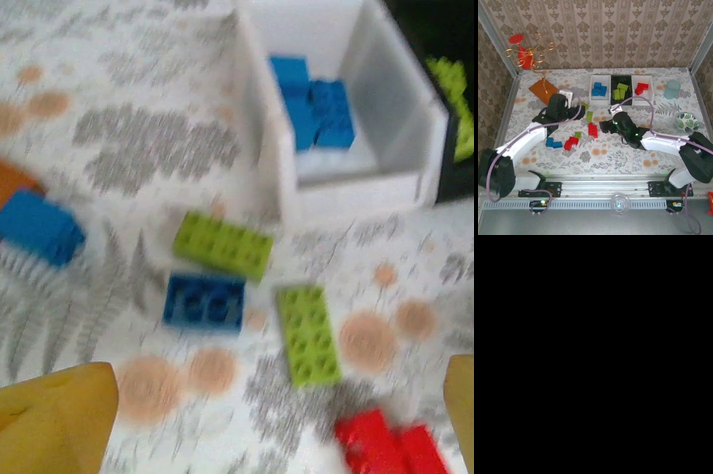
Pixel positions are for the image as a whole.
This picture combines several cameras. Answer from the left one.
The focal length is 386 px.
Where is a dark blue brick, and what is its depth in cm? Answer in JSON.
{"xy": [202, 301], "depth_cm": 24.1}
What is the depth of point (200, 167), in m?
0.31
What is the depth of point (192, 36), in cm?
37.1
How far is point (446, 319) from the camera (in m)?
0.28
